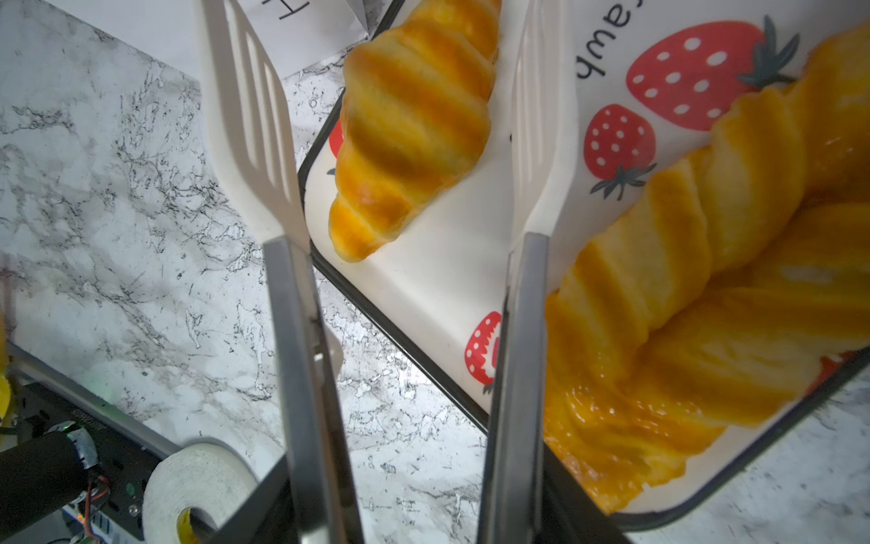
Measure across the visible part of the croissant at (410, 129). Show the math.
True size ≈ 7.3 cm
Endpoints: (341, 122), (488, 137)
Apparent size = √((488 − 341)² + (137 − 122)²) = 148 px
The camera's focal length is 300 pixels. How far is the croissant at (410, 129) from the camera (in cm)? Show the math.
Depth = focal length × true size / apparent size = 300 × 7.3 / 148 = 14.8 cm
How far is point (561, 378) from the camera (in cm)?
13.4
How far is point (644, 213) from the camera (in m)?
0.12
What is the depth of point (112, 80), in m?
0.27
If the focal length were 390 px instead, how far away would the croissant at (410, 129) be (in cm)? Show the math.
Depth = focal length × true size / apparent size = 390 × 7.3 / 148 = 19.2 cm
